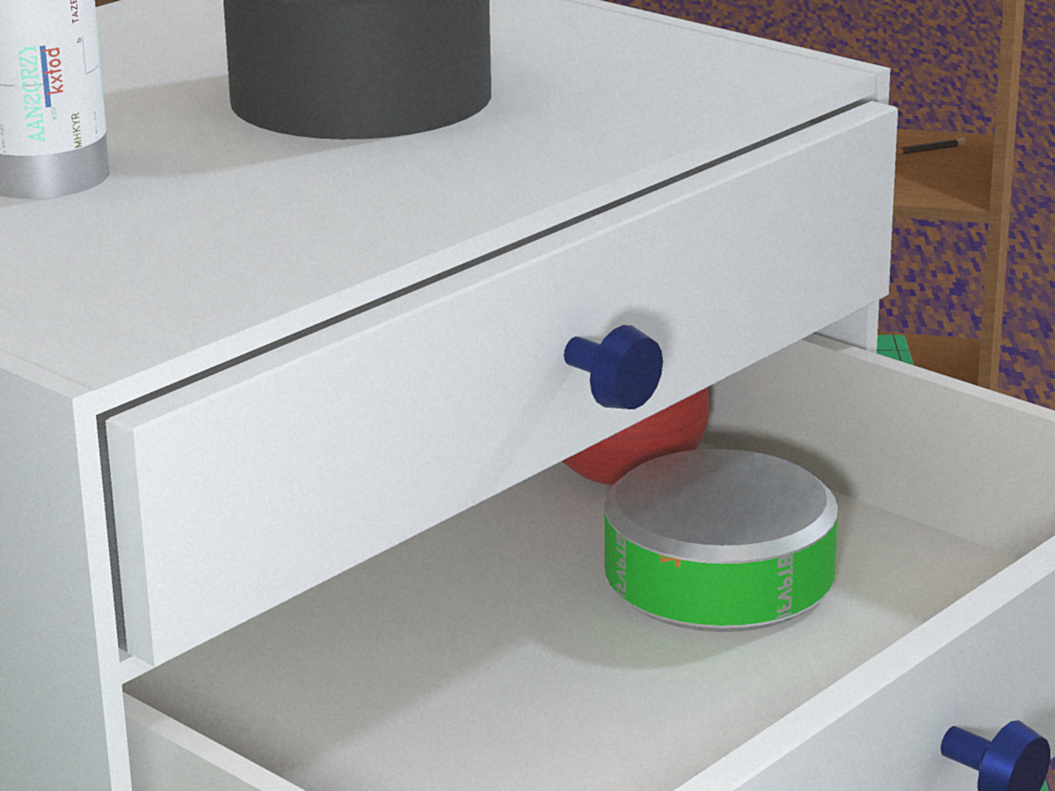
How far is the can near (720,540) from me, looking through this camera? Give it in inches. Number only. 34.8
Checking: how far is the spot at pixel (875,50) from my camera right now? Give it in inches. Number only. 181.6
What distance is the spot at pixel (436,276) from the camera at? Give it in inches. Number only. 38.4
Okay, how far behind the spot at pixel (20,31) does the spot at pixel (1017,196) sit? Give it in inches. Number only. 122.6
